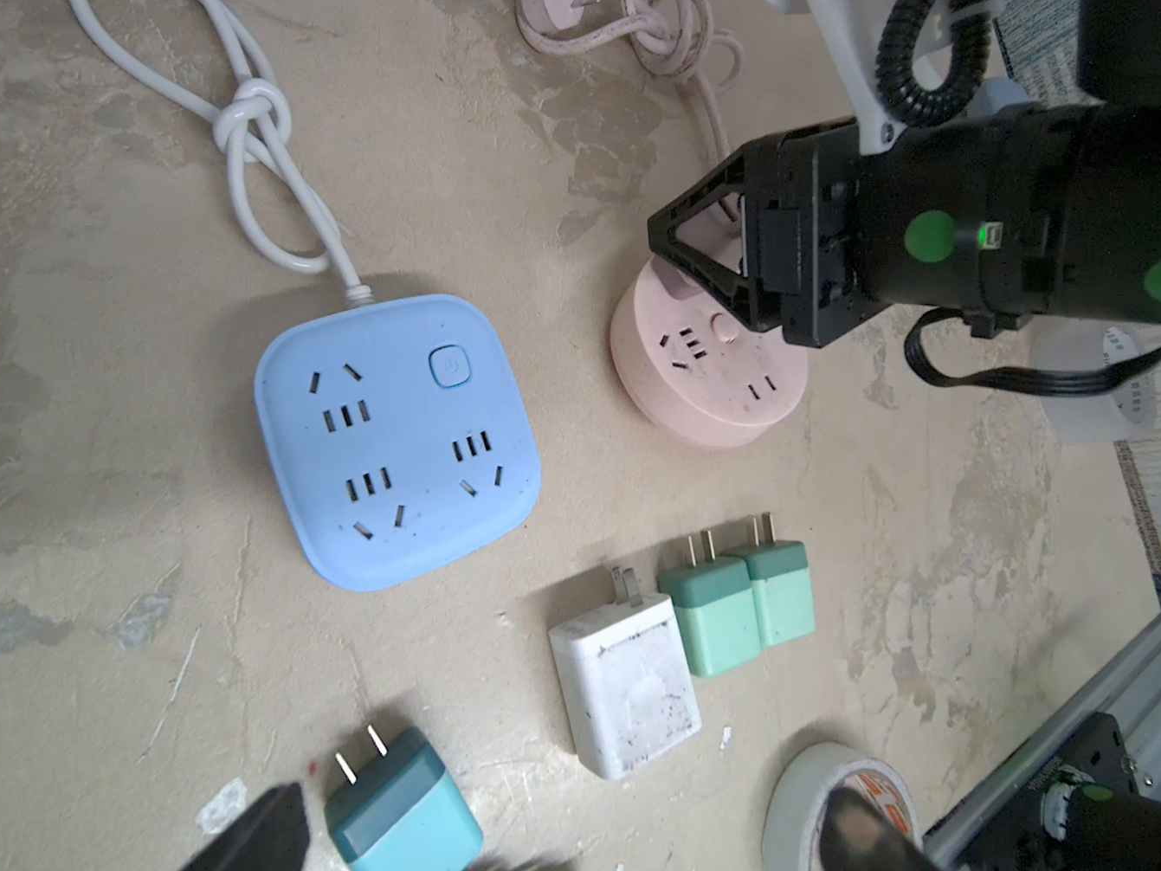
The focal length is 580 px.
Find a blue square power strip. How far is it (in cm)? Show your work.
Location: (403, 454)
Edges: (355, 309), (441, 565)
Span in pixels = √((441 - 355)² + (565 - 309)²) = 270 px
True span ≈ 9.7 cm
Depth = focal length · true span / span in pixels = 580 · 9.7 / 270 = 20.8 cm
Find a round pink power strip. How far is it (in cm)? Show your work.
Location: (715, 379)
Edges: (613, 315), (785, 416)
Span in pixels = √((785 - 613)² + (416 - 315)²) = 199 px
True span ≈ 10.2 cm
Depth = focal length · true span / span in pixels = 580 · 10.2 / 199 = 29.7 cm
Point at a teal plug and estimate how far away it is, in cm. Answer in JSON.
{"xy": [710, 589], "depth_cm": 27.9}
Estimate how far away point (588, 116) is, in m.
0.327
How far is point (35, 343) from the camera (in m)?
0.203
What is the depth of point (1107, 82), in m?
0.133
